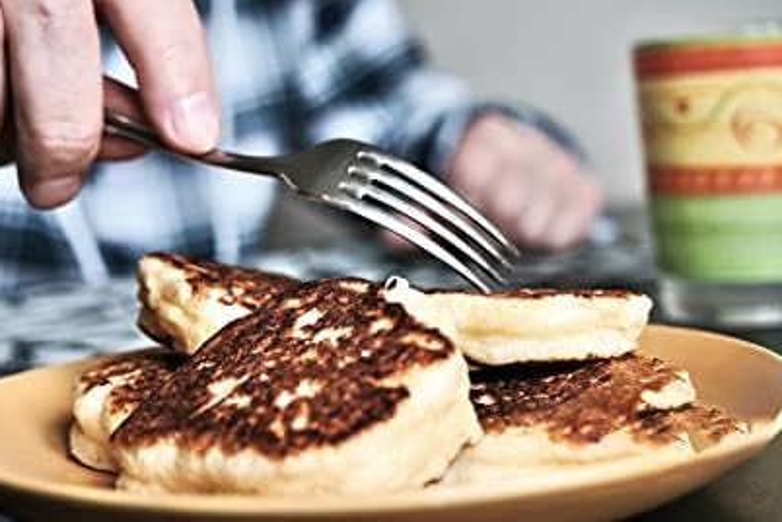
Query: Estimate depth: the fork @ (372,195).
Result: 60.1cm
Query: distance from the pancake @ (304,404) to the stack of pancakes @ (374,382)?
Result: 1.6cm
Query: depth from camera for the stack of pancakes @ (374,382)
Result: 47.2cm
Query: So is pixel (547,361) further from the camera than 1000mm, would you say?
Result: No
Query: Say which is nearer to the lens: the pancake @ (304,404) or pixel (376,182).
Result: The pancake @ (304,404)
